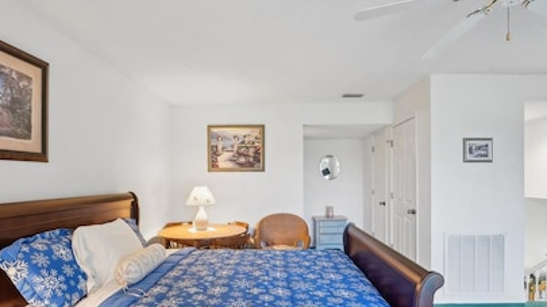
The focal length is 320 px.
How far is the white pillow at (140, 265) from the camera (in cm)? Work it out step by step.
Edge pixels: (115, 280), (163, 246)
Physical span ≈ 35.6 cm
Apparent span = √((163 − 115)² + (280 − 246)²) = 59 px
Depth = focal length × physical span ÷ apparent span = 320 × 35.6 ÷ 59 = 193.1 cm
